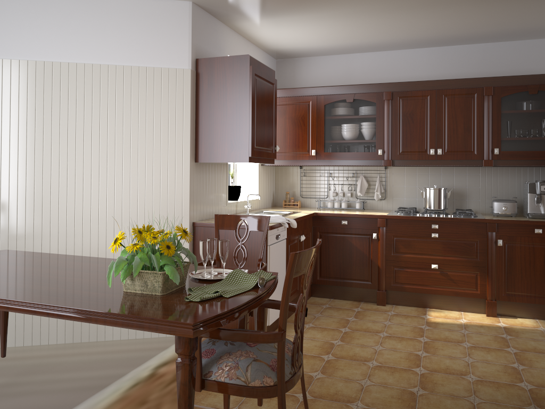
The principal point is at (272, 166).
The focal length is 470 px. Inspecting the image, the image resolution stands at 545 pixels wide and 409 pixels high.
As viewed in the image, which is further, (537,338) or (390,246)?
(390,246)

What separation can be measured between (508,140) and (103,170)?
130 inches

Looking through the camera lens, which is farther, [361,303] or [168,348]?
[361,303]

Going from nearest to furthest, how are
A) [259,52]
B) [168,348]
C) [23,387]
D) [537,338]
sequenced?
1. [23,387]
2. [168,348]
3. [537,338]
4. [259,52]

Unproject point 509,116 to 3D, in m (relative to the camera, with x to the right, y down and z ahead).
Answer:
(2.03, -0.43, 4.03)

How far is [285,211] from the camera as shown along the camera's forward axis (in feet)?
14.5

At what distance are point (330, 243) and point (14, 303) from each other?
126 inches

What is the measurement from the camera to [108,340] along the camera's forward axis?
10.9 ft

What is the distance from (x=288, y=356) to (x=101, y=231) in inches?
83.8

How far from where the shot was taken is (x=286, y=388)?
5.01 feet

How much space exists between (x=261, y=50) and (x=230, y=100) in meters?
1.58

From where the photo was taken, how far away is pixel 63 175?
129 inches

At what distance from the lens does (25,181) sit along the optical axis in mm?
3213

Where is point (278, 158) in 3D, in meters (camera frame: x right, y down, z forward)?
(0.06, -0.08, 4.73)

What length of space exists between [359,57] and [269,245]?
2508mm

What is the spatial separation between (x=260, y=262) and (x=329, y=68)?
2.97 m

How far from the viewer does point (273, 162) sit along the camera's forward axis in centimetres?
388

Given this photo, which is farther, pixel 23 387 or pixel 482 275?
pixel 482 275

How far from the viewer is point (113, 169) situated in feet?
10.9

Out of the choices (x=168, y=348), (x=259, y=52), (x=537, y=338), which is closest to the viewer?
(x=168, y=348)

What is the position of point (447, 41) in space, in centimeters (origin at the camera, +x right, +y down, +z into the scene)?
(166, -119, 446)

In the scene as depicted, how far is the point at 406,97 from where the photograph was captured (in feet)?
14.2

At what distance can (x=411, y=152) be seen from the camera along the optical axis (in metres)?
4.30
